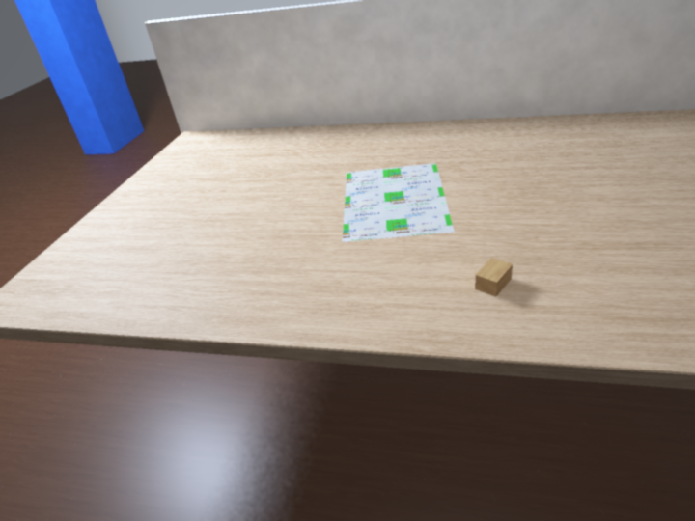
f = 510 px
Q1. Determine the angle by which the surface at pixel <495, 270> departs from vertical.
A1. 90°

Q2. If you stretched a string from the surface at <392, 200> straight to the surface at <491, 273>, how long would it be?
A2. 345 mm

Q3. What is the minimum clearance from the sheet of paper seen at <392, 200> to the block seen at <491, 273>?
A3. 135 mm

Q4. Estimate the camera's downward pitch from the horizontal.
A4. 35°

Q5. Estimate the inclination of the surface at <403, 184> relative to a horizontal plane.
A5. 0°

